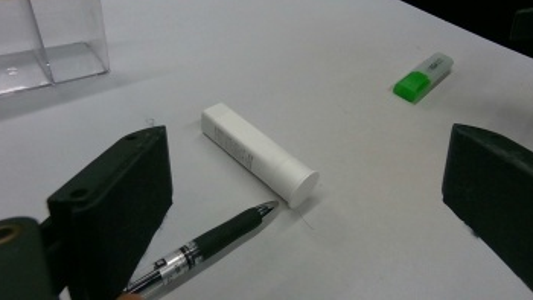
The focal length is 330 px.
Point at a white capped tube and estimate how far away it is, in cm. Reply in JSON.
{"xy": [256, 154], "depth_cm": 20.4}
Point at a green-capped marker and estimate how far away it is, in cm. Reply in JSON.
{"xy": [422, 76], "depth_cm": 34.0}
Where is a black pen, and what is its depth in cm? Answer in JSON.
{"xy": [210, 244], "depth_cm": 16.5}
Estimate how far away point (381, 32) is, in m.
0.458
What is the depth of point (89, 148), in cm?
20.6
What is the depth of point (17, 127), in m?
0.208
